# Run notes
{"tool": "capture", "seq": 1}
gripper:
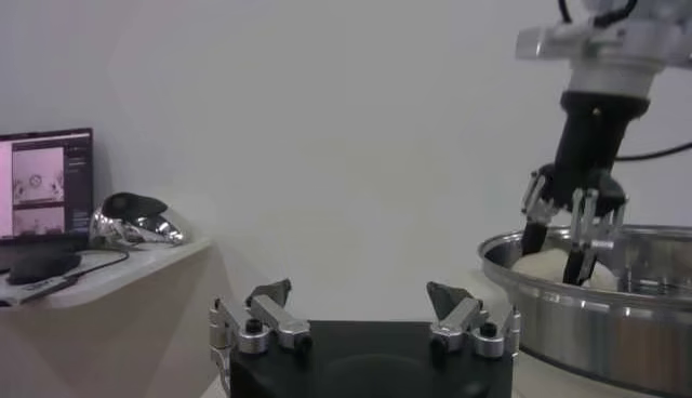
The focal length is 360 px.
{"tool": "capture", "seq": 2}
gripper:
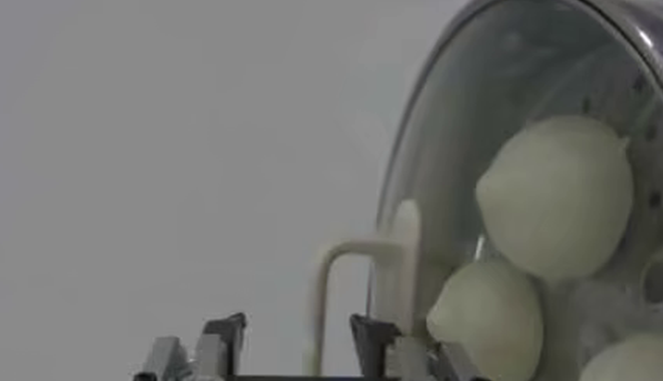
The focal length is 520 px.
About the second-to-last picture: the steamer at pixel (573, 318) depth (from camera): 28.2 centimeters
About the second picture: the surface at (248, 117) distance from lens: 54.2 centimeters
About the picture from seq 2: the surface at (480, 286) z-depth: 31.8 centimeters
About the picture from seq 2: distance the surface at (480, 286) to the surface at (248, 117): 31.6 centimeters
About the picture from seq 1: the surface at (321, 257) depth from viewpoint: 76.4 centimeters
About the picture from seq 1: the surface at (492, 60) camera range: 69.2 centimeters
